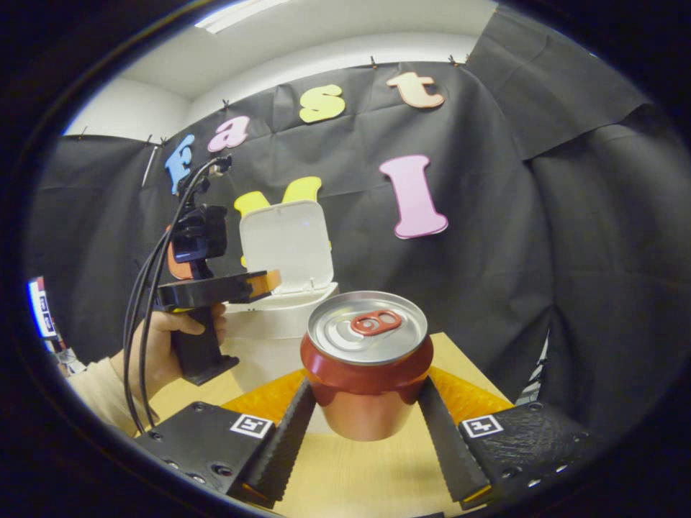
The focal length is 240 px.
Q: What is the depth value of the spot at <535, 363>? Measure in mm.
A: 570 millimetres or so.
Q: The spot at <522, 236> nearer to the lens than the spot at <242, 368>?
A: No.
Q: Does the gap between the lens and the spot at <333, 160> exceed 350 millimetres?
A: Yes.
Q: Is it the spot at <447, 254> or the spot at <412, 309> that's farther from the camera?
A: I think the spot at <447, 254>.
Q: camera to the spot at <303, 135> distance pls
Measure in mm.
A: The camera is 786 millimetres from the spot at <303, 135>.
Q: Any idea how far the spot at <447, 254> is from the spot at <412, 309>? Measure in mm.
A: About 620 millimetres apart.
